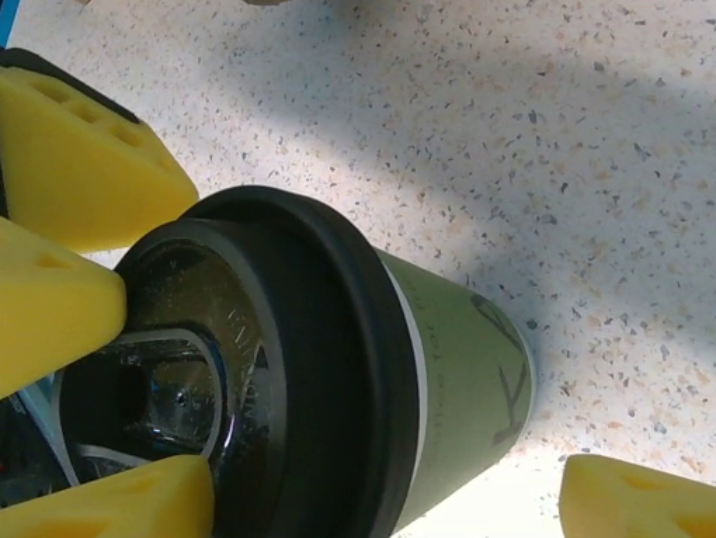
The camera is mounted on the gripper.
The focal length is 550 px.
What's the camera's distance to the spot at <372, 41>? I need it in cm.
24.7 cm
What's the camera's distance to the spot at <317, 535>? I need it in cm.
9.4 cm
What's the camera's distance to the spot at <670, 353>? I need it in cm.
16.0 cm
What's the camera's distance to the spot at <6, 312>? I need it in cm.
9.7 cm
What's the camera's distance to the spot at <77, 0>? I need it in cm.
42.1 cm
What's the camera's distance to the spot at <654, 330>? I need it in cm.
16.4 cm
